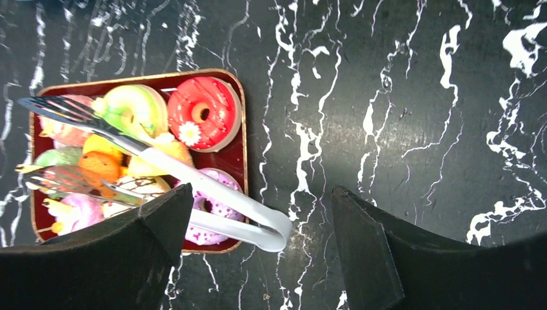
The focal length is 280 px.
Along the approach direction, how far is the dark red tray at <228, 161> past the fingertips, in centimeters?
8.9

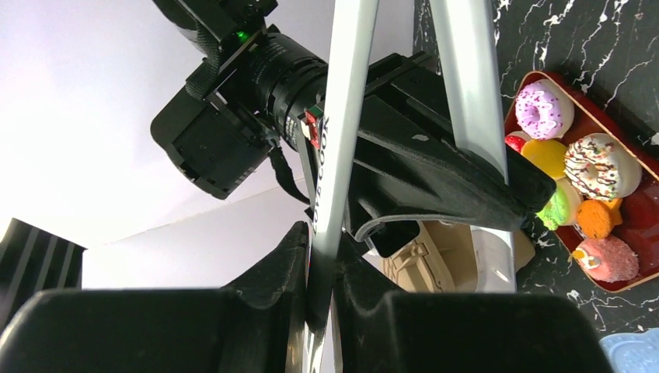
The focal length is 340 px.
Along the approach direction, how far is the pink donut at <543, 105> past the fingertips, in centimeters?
22.3

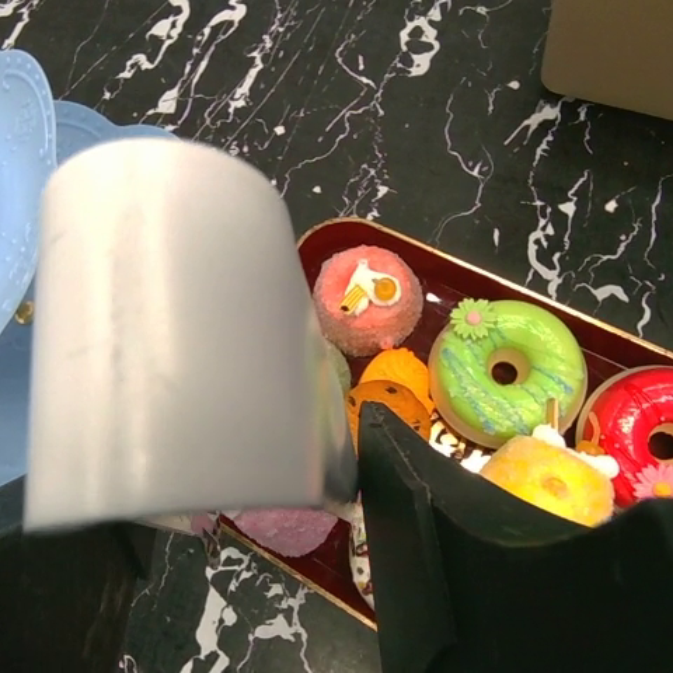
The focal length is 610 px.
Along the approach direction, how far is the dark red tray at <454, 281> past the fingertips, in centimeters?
13.6

